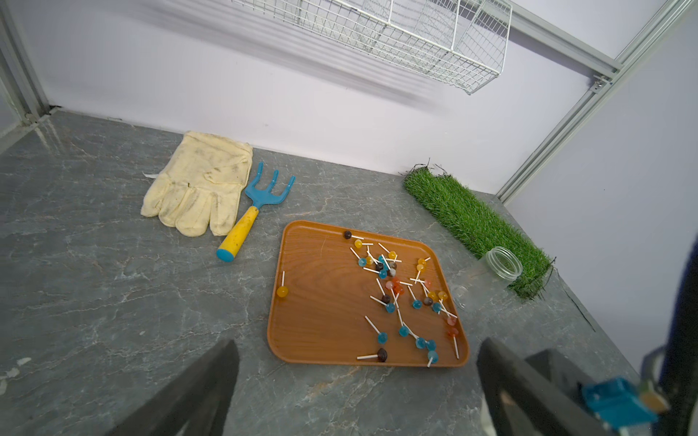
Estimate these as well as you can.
Prompt: Estimate the distance that separates the spot at column 399, row 286 and the tabletop @ column 112, row 302.
(A) 228 mm
(B) 383 mm
(C) 642 mm
Response: B

Prompt: Estimate the distance that separates the spot at column 350, row 185 and the spot at column 596, row 200.
(A) 1143 mm
(B) 628 mm
Response: B

Prompt: Estimate the distance that separates the spot at column 562, row 250 and the spot at column 397, row 411.
(A) 652 mm
(B) 354 mm
Response: A

Prompt: Estimate the distance that separates the spot at column 300, row 148 and the spot at column 450, row 220.
(A) 592 mm
(B) 189 mm
(C) 276 mm
(D) 404 mm
Response: D

Prompt: Depth reading at the tabletop @ column 112, row 302?
(A) 162 mm
(B) 280 mm
Response: B

Prompt: Give me the depth of the spot at column 562, row 250.
(A) 186 mm
(B) 353 mm
(C) 669 mm
Response: C

Prompt: Please tell me the depth of the spot at column 596, row 200 as seen from the camera.
(A) 2459 mm
(B) 623 mm
(C) 1237 mm
Response: B

